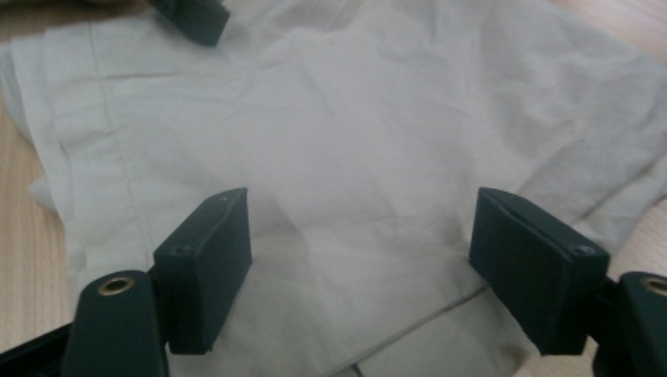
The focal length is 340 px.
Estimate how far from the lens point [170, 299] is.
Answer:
roughly 6.0 centimetres
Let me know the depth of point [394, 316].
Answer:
roughly 8.0 centimetres
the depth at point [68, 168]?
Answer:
roughly 11.0 centimetres
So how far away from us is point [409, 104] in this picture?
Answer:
roughly 12.7 centimetres
